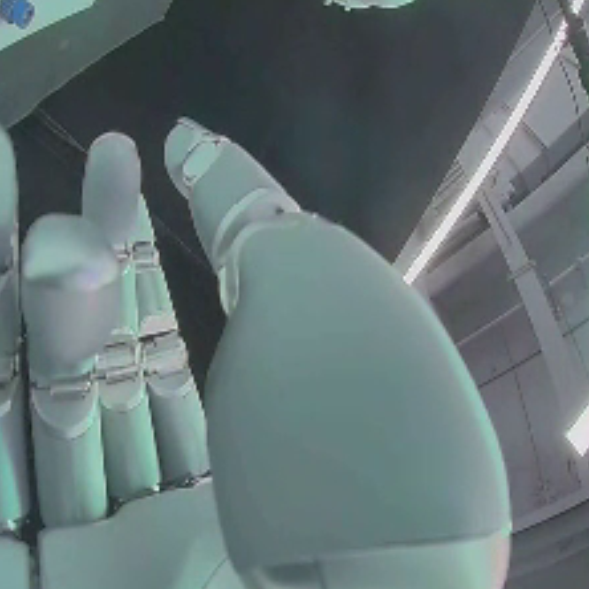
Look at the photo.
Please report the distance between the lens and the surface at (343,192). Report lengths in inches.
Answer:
roughly 52.0 inches
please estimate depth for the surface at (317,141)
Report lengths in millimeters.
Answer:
roughly 1201 millimeters
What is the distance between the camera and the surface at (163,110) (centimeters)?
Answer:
roughly 98.0 centimeters
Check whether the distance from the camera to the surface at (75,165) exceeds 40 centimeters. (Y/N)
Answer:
Y
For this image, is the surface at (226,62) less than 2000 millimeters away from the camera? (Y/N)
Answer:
Y
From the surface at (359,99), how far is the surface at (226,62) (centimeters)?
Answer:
roughly 46.6 centimeters
